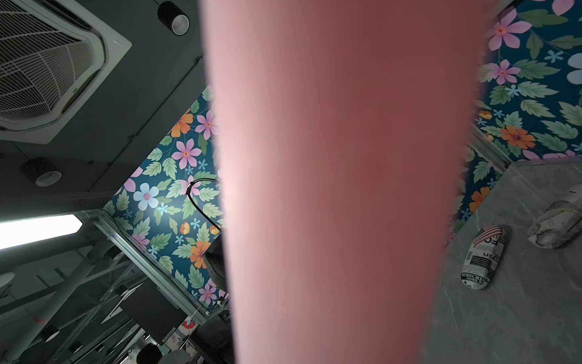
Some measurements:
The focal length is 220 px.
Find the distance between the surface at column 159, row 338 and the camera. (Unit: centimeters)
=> 7.1 centimeters
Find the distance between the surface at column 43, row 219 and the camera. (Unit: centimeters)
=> 61.7 centimeters
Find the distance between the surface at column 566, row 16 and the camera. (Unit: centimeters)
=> 34.0 centimeters
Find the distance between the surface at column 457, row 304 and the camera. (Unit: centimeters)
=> 51.9 centimeters
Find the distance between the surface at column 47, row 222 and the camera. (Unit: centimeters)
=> 62.3 centimeters
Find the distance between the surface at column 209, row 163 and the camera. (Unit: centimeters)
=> 80.4 centimeters
